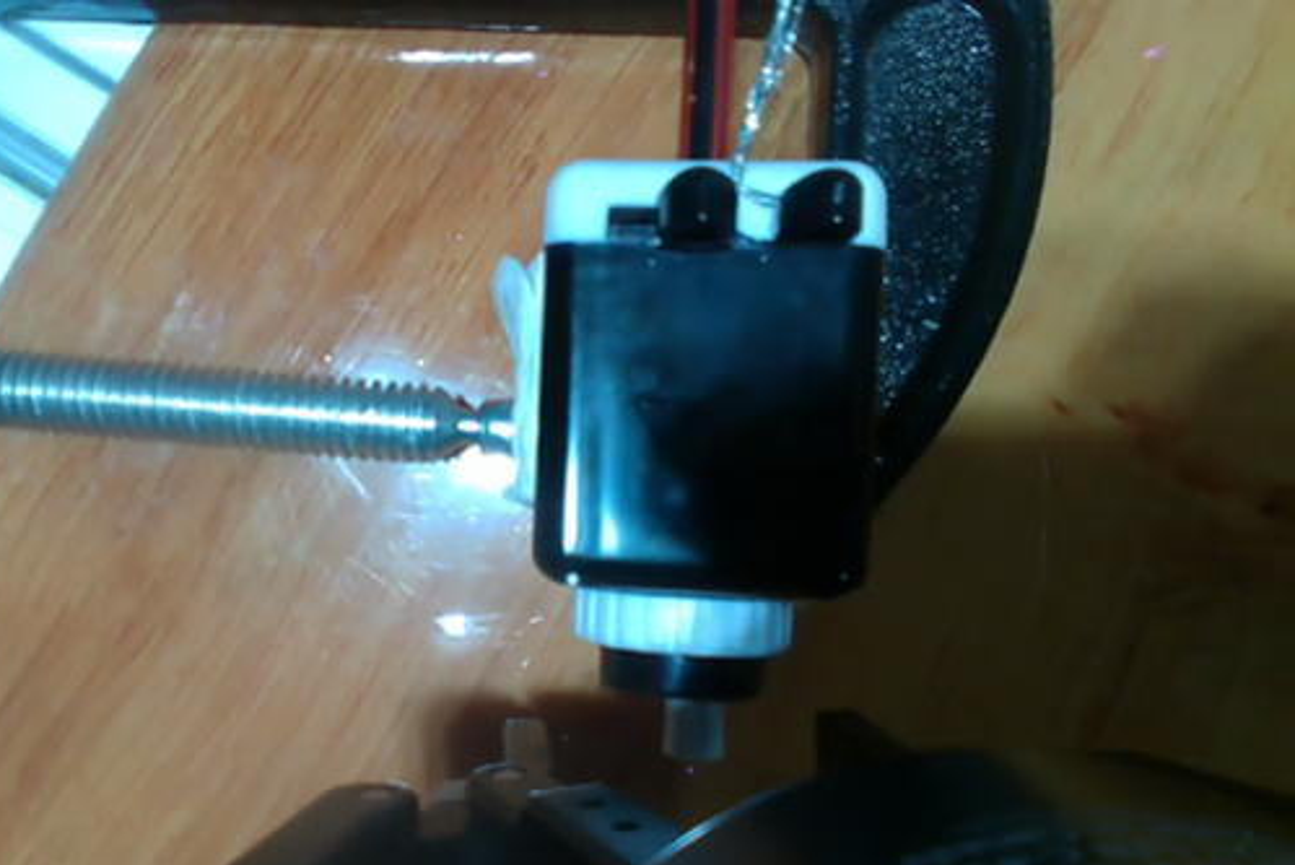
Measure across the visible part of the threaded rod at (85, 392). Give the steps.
Actual size ≈ 1.4 cm
Endpoints: (82, 433), (88, 358)
Apparent size = √((88 - 82)² + (433 - 358)²) = 75 px
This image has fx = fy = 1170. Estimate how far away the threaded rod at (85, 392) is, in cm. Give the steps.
Distance = focal length · actual size / apparent size = 1170 · 1.4 / 75 = 21.8 cm
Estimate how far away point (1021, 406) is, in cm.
23.2
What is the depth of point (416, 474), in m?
0.24
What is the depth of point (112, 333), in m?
0.24
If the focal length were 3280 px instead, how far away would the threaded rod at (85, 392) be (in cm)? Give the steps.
Distance = focal length · actual size / apparent size = 3280 · 1.4 / 75 = 61.2 cm
